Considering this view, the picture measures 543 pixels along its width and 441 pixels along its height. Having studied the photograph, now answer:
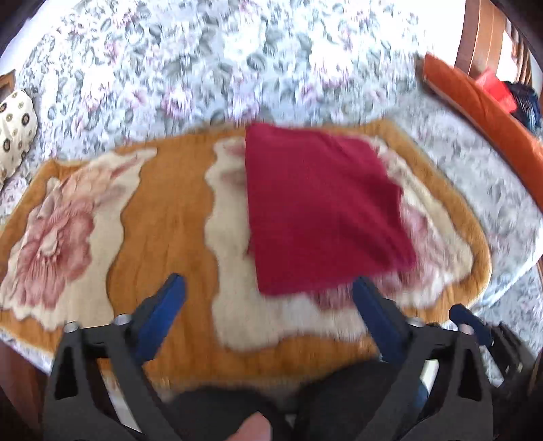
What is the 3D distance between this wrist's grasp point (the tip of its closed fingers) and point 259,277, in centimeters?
8.2

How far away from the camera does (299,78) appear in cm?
40.4

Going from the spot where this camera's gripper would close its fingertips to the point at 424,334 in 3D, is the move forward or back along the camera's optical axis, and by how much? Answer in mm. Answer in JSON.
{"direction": "back", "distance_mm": 75}

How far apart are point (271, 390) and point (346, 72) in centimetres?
63.5

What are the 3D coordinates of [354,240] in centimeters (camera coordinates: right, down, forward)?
(9.1, 1.9, 21.2)

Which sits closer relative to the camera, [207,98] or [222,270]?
[222,270]

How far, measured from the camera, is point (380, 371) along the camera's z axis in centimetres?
14.9

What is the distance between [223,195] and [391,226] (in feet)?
0.74

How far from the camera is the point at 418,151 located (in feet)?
1.18

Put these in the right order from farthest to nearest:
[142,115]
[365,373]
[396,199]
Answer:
[142,115], [396,199], [365,373]

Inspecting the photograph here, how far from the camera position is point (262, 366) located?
170 mm

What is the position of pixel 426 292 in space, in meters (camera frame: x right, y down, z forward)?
(0.203, 0.091, 0.204)

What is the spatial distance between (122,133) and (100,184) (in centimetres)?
16.5

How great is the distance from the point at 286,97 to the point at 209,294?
437mm

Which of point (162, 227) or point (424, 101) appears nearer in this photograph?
point (162, 227)

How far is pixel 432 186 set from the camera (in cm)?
30.9

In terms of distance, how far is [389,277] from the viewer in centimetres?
22.1

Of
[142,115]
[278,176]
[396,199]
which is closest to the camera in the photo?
[396,199]

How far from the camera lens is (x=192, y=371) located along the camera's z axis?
16.2 centimetres

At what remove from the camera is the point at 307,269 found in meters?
0.21

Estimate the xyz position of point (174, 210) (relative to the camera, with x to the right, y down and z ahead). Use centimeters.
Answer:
(-13.5, -1.7, 27.7)

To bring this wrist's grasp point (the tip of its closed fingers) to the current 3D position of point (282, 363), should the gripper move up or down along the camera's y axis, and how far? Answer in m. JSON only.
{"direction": "down", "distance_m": 0.103}

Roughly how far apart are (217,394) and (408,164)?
507 mm

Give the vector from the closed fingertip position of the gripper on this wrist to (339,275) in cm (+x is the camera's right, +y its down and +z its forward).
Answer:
(7.3, 2.0, 7.3)

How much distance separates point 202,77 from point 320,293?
47.6 cm

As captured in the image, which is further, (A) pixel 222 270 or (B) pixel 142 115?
(B) pixel 142 115

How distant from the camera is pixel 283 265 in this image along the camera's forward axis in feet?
0.69
